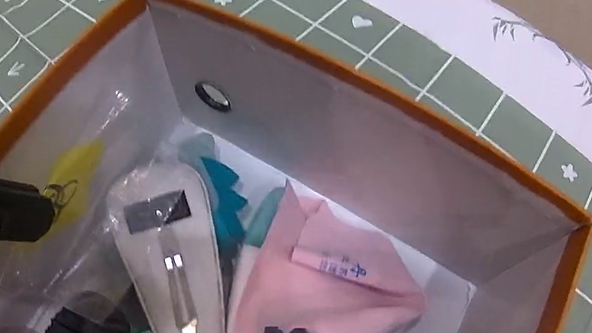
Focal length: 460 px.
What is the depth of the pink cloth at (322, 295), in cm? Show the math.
True size ~ 7.5 cm
Opposite edges: (253, 266), (401, 329)
Size in the image = sqrt((401 - 253)**2 + (329 - 266)**2) = 161 px
Distance from the camera = focal length * true size / size in the image = 460 * 7.5 / 161 = 21.4 cm
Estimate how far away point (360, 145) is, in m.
0.20
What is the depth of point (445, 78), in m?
0.30
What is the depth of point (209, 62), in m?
0.20
